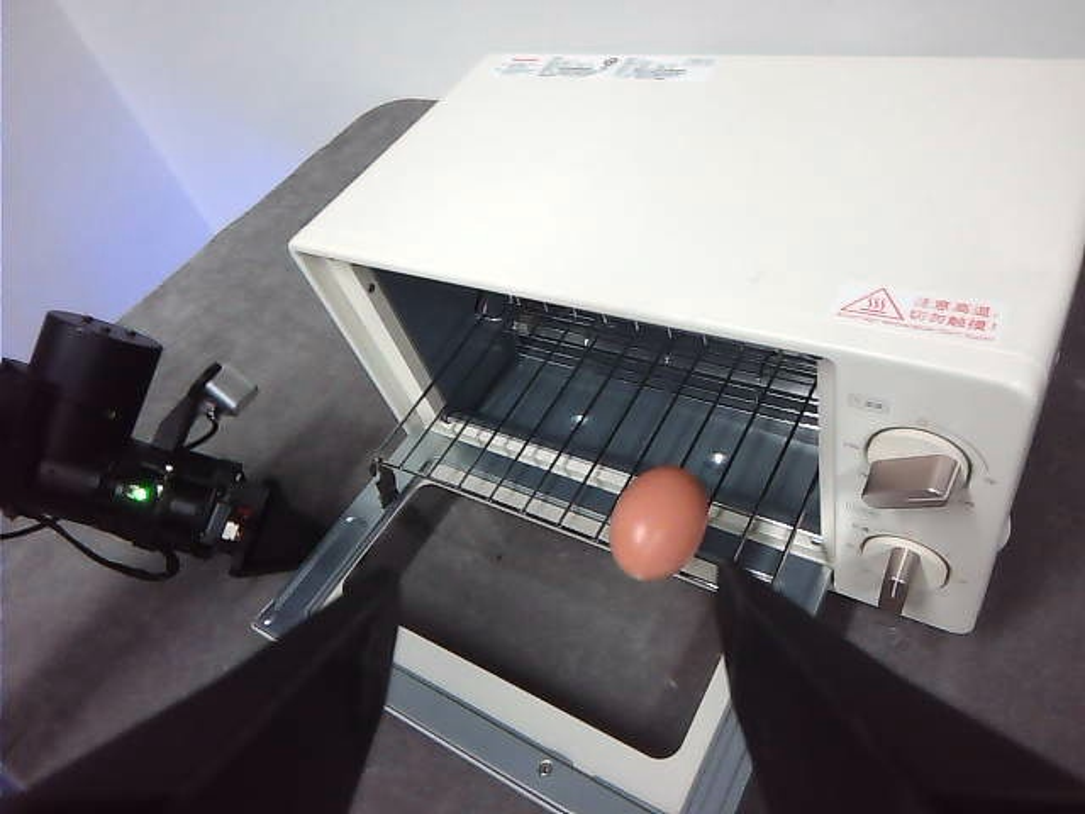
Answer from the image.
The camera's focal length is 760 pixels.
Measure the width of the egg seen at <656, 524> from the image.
approx. 0.045 metres
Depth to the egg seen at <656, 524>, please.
approx. 0.364 metres
